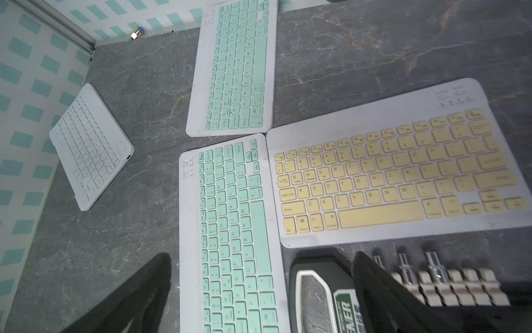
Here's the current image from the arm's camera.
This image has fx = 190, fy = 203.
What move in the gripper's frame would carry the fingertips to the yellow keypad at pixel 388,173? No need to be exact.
right: 15cm / down: 2cm / forward: 13cm

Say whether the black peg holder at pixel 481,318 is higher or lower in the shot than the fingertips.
lower

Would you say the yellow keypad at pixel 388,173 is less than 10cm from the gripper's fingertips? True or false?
false

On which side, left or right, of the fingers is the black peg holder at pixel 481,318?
right

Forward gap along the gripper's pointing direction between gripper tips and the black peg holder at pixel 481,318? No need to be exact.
roughly 3cm

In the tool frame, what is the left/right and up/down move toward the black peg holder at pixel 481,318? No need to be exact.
right: 19cm / down: 10cm

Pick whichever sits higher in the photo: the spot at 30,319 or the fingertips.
the fingertips

